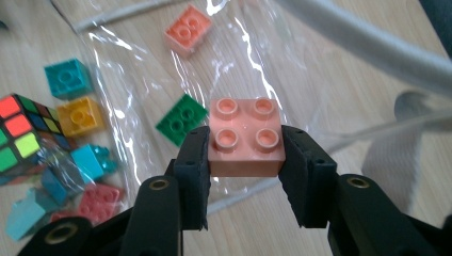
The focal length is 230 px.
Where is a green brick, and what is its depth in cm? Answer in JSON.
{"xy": [182, 118], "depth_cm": 23.4}
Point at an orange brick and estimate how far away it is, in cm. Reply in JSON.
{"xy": [189, 28], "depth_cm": 24.9}
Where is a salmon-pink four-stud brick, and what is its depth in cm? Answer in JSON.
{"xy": [245, 138], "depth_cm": 9.8}
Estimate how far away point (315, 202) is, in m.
0.074
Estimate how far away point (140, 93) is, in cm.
25.5
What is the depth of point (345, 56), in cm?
29.0
